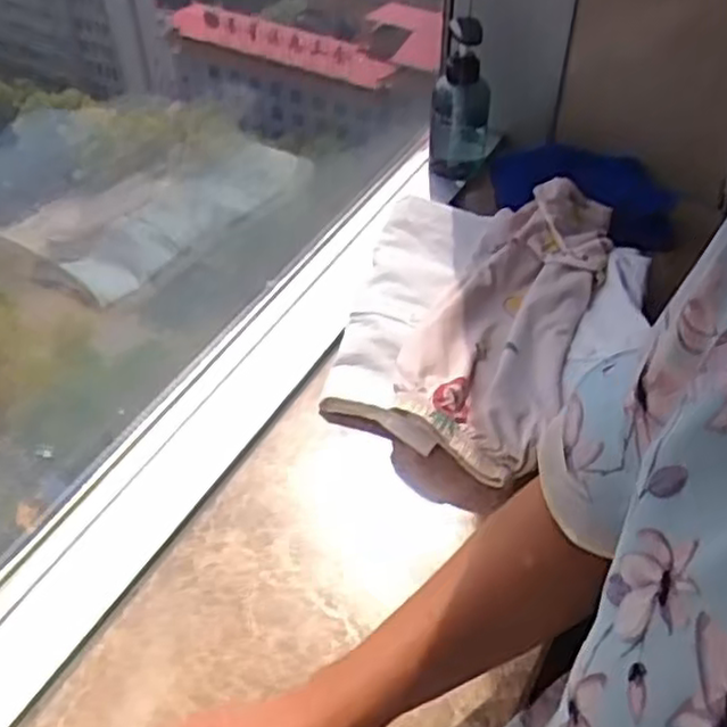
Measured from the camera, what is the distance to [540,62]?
98.1 centimetres

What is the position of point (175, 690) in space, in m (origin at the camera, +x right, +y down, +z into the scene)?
(-0.130, 0.226, 0.566)

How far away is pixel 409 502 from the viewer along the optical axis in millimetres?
671

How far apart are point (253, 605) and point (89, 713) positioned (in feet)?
0.43

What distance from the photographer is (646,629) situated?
285 millimetres

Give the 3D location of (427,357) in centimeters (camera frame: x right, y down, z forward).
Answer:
(5.5, -0.5, 71.0)

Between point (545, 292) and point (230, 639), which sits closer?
point (230, 639)

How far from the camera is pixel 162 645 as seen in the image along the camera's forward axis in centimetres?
59.0

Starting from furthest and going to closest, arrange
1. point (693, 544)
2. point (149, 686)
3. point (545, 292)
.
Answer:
point (545, 292)
point (149, 686)
point (693, 544)

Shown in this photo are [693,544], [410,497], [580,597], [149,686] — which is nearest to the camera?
[693,544]

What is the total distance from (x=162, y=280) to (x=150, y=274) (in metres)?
0.02

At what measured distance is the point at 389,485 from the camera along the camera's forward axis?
0.69m

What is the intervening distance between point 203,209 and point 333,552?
1.329 ft

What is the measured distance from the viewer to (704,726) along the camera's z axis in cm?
25.5

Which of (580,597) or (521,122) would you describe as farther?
(521,122)

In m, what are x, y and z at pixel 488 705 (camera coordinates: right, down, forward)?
(0.085, 0.233, 0.559)

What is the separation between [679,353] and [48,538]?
484 mm

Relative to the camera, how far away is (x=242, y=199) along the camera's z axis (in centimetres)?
89.0

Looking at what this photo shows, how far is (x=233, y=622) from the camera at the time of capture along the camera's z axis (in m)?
0.60

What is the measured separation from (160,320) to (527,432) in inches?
15.87

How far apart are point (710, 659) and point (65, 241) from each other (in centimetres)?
74.8

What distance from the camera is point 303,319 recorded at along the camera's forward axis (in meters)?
0.81

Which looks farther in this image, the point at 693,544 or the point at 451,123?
the point at 451,123
